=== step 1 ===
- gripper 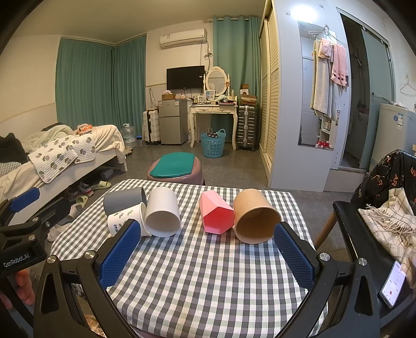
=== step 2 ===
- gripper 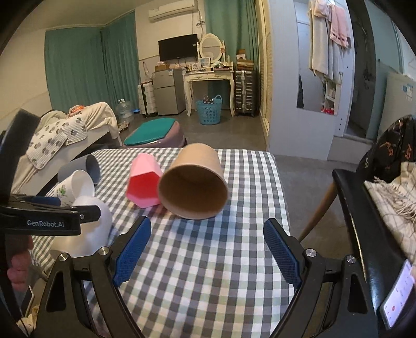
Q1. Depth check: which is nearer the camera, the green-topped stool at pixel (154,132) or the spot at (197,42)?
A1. The green-topped stool at pixel (154,132)

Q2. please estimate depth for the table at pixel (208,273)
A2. 0.15 meters

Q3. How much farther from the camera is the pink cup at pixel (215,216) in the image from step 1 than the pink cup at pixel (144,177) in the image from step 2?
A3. 0.07 meters

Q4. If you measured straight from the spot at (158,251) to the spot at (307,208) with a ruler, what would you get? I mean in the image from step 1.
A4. 1.27 meters

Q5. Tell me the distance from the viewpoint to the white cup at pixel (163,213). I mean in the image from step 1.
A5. 0.28 meters

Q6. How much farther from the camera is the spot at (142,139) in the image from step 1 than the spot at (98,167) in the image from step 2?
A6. 2.84 meters

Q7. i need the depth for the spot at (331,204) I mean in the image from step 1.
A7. 1.14 meters

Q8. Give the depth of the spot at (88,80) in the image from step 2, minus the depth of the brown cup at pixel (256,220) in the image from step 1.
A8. 1.81 meters

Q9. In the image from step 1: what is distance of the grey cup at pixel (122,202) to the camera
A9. 0.32 meters

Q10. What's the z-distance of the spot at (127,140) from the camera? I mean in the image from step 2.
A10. 0.61 meters

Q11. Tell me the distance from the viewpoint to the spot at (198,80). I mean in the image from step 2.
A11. 2.06 meters

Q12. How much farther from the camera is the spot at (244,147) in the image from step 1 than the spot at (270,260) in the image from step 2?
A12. 2.34 meters

